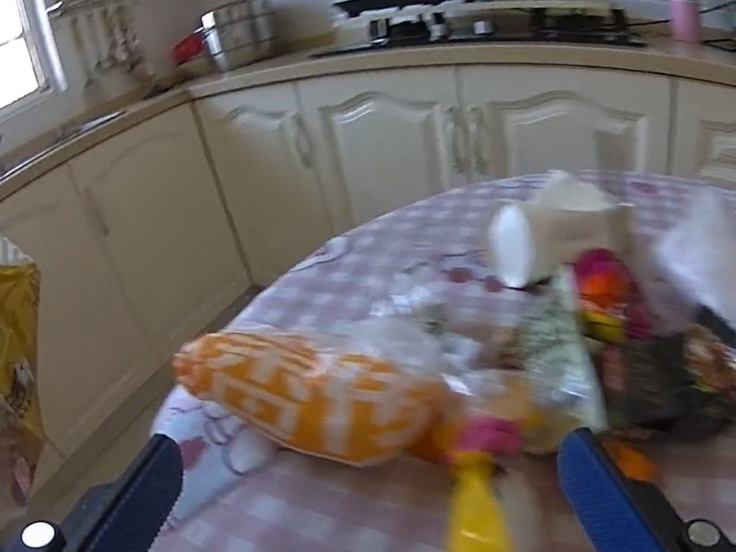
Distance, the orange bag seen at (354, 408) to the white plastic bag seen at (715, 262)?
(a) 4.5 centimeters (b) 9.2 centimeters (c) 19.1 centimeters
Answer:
c
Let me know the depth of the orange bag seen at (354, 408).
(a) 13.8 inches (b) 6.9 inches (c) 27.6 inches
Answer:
b
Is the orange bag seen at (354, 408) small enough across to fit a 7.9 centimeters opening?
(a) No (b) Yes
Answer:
b
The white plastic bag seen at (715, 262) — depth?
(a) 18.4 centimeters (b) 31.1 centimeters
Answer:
a
